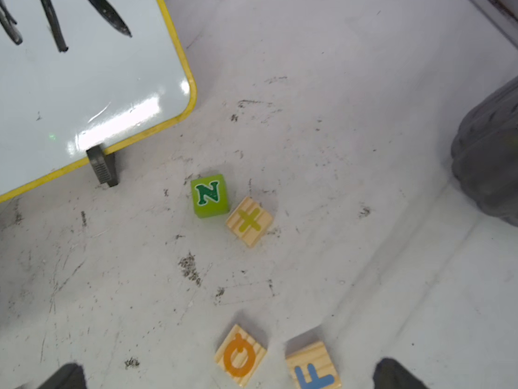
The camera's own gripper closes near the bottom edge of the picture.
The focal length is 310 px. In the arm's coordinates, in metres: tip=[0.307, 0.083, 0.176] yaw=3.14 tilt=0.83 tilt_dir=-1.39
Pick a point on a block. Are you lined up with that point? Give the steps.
Block: at (242, 352)
Where the gripper would land if lowered straight down: (267, 345)
Gap right in the image ≈ -0.018 m
Gap up in the image ≈ -0.005 m
Image right, in the arm's axes = (cos(yaw), sin(yaw)) = (cos(3.14), sin(3.14)) = (-1.000, 0.002)
Image up, in the arm's axes = (-sin(yaw), cos(yaw)) = (-0.002, -1.000)
Move = gap right × image right + gap up × image up = -0.018 × (-1.000, 0.002) + (-0.005) × (-0.002, -1.000) = (0.018, 0.005) m
Goal = tip + move = (0.307, 0.083) + (0.018, 0.005) = (0.325, 0.088) m
Length of the move = √(0.018² + 0.005²) = 0.019 m
Lined up (within 0.02 m)? 0.019 < 0.02, so yes
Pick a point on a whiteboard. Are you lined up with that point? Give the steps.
Whiteboard: at (6, 118)
Where the gripper would land if lowered straight down: (267, 345)
Gap right in the image ≈ -0.215 m
Gap up in the image ≈ 0.170 m
Image right, in the arm's axes = (cos(yaw), sin(yaw)) = (cos(3.14), sin(3.14)) = (-1.000, 0.002)
Image up, in the arm's axes = (-sin(yaw), cos(yaw)) = (-0.002, -1.000)
Move = gap right × image right + gap up × image up = -0.215 × (-1.000, 0.002) + 0.170 × (-0.002, -1.000) = (0.215, -0.170) m
Goal = tip + move = (0.307, 0.083) + (0.215, -0.170) = (0.522, -0.087) m
Length of the move = √(0.215² + (-0.170)²) = 0.274 m
Lined up (within 0.02 m)? 0.274 ≥ 0.02, so no
